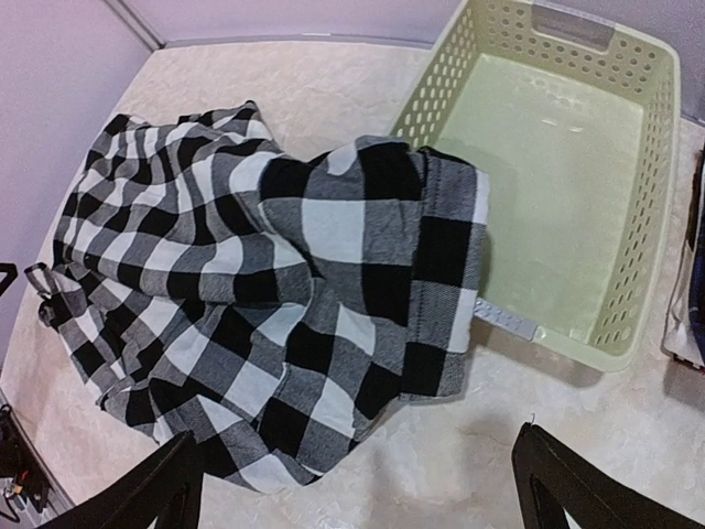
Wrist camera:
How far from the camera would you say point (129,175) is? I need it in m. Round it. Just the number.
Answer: 0.44
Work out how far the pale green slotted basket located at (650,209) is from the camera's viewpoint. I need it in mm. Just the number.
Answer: 213
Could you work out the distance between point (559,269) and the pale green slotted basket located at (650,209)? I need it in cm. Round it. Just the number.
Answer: 9
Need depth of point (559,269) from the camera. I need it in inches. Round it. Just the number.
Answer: 11
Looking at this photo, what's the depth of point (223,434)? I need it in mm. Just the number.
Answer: 295
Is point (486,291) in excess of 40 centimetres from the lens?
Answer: no
